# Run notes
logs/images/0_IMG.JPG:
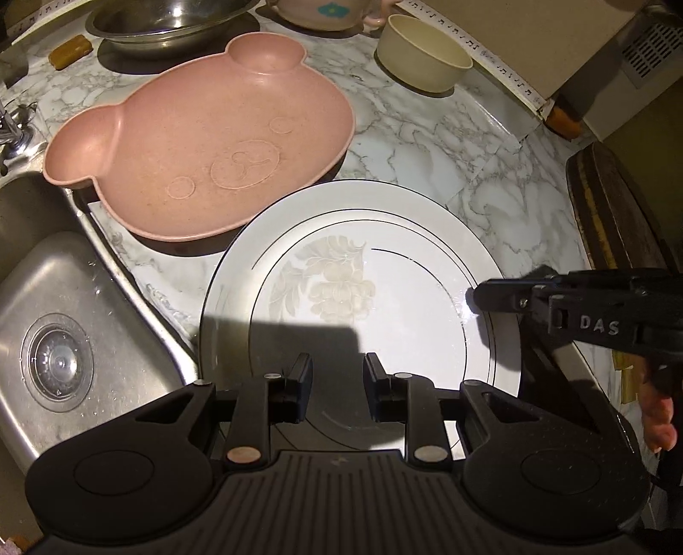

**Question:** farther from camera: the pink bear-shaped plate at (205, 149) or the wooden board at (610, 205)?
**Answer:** Checking the pink bear-shaped plate at (205, 149) against the wooden board at (610, 205), the farther from the camera turns out to be the wooden board.

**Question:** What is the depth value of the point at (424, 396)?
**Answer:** The depth at the point at (424, 396) is 3 inches.

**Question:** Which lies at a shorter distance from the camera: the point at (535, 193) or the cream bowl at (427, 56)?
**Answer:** When the point at (535, 193) and the cream bowl at (427, 56) are compared by distance to the camera, the closer is the cream bowl at (427, 56).

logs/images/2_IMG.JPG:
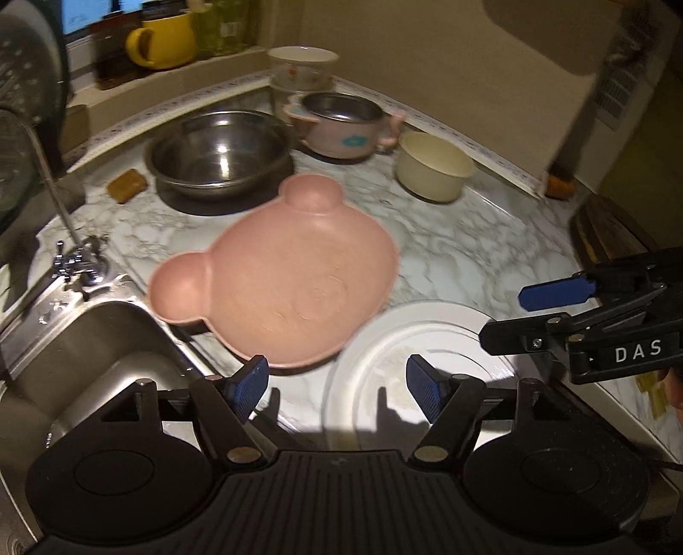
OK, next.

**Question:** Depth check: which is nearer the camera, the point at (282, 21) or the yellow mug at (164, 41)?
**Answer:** Comparing how far the point at (282, 21) and the yellow mug at (164, 41) are from the camera, the nearer is the yellow mug at (164, 41).

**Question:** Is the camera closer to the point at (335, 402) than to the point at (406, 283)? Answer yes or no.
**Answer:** Yes.

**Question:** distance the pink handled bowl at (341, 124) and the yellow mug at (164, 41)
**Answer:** The estimated distance from the yellow mug at (164, 41) to the pink handled bowl at (341, 124) is 11 inches.

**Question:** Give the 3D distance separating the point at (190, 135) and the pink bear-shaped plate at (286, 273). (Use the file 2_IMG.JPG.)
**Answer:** The direct distance between the point at (190, 135) and the pink bear-shaped plate at (286, 273) works out to 10 inches.

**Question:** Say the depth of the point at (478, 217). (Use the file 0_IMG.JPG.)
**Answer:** Looking through the camera, the point at (478, 217) is about 11 inches away.

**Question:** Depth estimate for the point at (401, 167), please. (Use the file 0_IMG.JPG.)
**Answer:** The distance from the camera to the point at (401, 167) is 10 inches.

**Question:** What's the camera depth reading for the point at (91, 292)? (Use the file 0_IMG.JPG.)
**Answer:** The point at (91, 292) is at a depth of 11 inches.

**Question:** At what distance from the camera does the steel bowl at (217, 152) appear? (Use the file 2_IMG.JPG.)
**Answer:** The steel bowl at (217, 152) appears at a camera distance of 16 inches.

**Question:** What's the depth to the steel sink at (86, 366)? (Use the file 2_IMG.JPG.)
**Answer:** The range from the camera to the steel sink at (86, 366) is 12 inches.

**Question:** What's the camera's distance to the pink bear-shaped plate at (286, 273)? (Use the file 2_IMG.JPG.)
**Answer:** From where the picture was taken, the pink bear-shaped plate at (286, 273) is about 12 inches away.

